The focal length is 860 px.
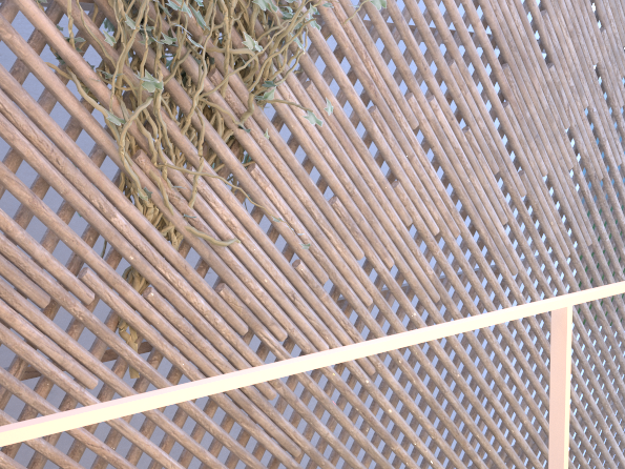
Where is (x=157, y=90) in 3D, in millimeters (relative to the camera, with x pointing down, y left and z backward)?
(-305, 360, -2254)

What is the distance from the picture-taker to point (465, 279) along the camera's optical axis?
3.39 metres

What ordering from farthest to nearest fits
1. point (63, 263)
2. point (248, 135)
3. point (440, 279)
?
point (63, 263), point (440, 279), point (248, 135)

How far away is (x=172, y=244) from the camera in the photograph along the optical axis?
2.33 metres

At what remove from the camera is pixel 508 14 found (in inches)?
137

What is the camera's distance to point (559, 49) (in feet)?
12.3

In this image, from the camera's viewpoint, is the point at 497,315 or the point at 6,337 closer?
the point at 497,315

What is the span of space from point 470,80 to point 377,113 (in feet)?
1.71

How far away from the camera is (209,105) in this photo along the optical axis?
247cm

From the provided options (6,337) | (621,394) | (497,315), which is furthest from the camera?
(621,394)

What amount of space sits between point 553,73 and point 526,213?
51 cm

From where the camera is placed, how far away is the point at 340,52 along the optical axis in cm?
290

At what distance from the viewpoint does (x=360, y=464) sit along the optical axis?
2.80 m

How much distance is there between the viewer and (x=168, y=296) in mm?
2274

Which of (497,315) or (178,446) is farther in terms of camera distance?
(178,446)

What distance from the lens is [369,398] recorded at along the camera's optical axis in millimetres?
4732

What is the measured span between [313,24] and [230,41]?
29cm

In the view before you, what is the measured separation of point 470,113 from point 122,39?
146cm

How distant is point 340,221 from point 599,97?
1.71 metres

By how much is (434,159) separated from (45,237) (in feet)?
5.13

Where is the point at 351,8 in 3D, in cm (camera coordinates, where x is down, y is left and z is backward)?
(-58, -11, -284)

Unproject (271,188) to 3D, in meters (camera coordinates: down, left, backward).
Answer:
(-0.11, 0.11, -2.56)
